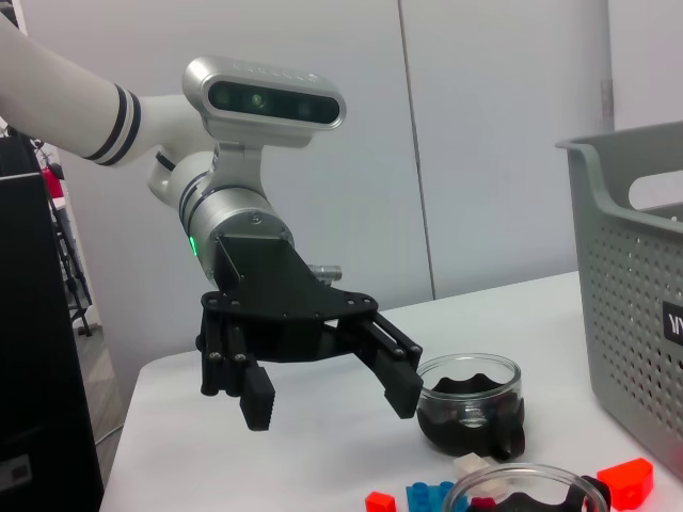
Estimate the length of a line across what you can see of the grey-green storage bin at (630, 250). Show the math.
Real size: about 20.9 cm
Edge pixels: (620, 132), (620, 421)
Apparent size = 421 - 132 = 289 px
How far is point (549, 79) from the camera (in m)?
0.782
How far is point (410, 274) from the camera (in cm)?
81.1
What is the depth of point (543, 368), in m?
0.561
